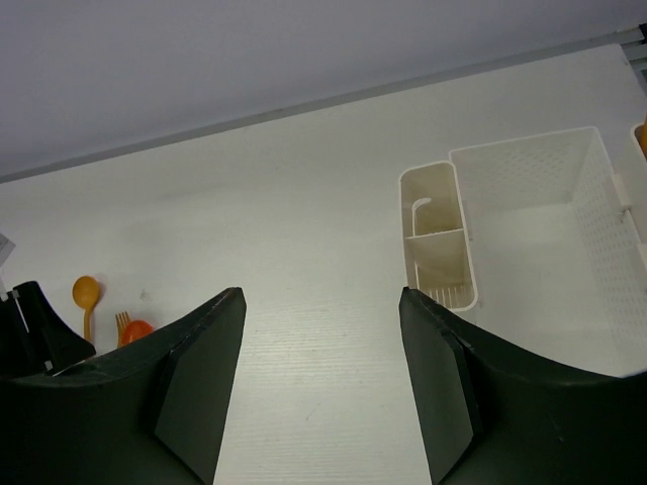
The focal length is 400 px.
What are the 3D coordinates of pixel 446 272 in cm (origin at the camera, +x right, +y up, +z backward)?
(10.4, -2.6, -32.9)

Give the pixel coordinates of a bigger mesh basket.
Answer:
[596,232]

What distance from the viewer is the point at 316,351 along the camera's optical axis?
16.31 inches

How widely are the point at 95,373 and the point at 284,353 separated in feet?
1.208

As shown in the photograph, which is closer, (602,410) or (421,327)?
(602,410)

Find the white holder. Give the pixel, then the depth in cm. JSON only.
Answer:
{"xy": [437, 237], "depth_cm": 28.9}

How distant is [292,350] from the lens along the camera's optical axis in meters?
0.423

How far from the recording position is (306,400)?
1.297ft

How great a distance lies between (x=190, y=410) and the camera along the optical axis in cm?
9.2

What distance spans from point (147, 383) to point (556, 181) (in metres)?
0.409

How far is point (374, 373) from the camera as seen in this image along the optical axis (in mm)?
387

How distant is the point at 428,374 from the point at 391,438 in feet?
0.942

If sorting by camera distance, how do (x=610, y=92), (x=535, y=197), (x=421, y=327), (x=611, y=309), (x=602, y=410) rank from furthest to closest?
(x=610, y=92), (x=535, y=197), (x=611, y=309), (x=421, y=327), (x=602, y=410)

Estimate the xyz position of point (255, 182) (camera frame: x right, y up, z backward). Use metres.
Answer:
(-0.088, 0.080, -0.544)

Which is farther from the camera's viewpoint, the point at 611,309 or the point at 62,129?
the point at 62,129

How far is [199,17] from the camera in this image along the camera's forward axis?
1.584ft

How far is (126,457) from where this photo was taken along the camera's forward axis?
0.066 meters

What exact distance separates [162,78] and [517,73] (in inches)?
18.76

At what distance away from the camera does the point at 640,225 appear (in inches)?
10.75
